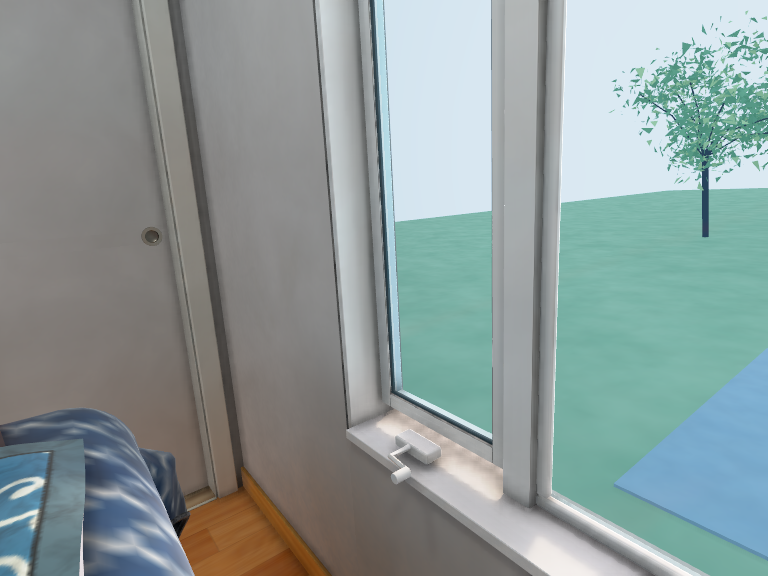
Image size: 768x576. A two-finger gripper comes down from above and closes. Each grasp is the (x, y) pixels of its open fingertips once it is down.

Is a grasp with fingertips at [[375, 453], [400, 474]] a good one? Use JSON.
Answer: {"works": false, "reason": "finger_hits_object"}

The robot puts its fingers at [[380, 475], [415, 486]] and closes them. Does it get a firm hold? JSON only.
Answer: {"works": false, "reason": "off_balance"}

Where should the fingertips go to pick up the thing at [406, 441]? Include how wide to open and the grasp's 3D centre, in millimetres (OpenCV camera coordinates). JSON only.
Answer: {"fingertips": [[386, 445], [413, 463]], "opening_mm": 80, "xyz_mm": [28, 309, 831]}

